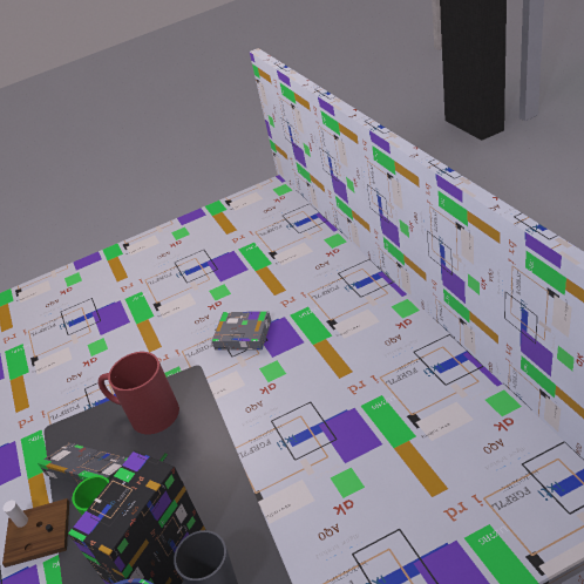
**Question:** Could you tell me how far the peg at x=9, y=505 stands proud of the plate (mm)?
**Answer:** 39 millimeters

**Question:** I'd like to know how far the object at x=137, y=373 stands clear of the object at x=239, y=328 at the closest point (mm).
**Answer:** 113 millimeters

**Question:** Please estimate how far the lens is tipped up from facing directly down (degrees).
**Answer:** 51°

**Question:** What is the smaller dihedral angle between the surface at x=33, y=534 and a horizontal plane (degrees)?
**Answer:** 1°

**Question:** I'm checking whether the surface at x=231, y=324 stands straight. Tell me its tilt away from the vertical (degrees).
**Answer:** 90°

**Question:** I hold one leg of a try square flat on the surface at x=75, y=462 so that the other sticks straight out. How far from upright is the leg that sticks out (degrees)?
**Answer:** 26°

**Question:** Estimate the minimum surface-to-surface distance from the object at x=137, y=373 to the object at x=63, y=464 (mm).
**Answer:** 45 millimeters

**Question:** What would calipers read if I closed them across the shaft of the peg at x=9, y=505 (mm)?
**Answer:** 18 millimeters

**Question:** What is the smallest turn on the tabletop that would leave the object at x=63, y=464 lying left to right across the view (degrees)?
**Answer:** 21°

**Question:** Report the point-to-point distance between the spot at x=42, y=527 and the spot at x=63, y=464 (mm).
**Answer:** 92 millimeters

